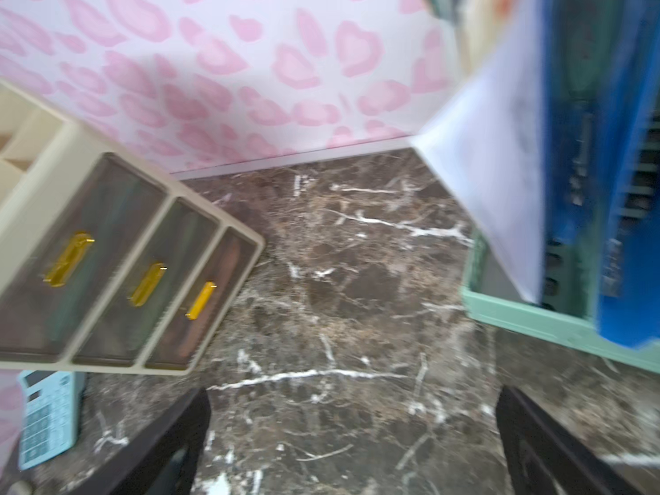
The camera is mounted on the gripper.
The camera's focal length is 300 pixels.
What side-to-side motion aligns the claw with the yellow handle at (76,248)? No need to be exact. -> 23 centimeters to the left
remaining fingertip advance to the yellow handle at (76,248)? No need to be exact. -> 16 centimeters
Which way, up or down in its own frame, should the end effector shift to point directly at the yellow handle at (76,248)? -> down
